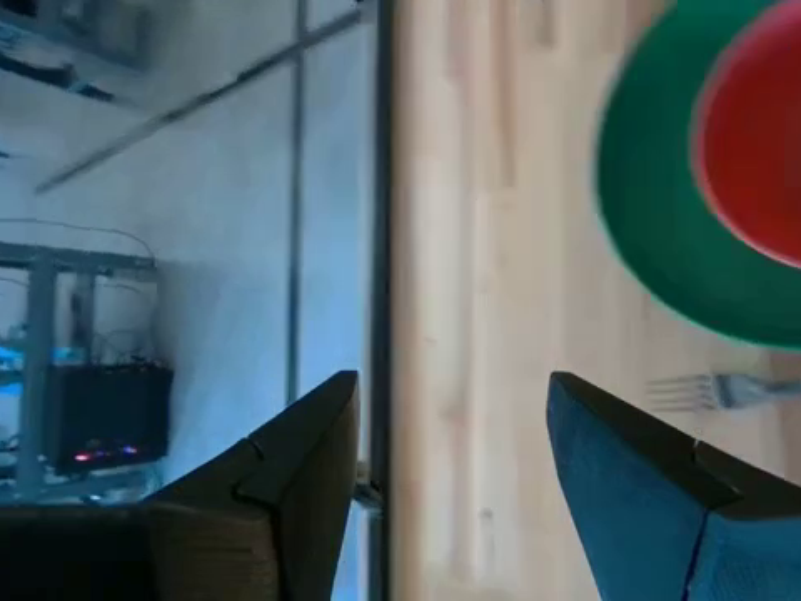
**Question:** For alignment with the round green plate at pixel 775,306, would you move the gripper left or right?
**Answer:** right

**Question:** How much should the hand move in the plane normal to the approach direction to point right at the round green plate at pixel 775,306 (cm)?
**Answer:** 20.6 right, then 5.5 down

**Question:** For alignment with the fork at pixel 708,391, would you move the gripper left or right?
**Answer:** right

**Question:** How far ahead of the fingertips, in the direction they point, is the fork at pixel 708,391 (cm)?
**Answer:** 22.4

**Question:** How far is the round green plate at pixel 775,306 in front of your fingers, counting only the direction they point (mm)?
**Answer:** 207

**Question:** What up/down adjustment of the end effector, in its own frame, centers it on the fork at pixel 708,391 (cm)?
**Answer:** 12.2 down

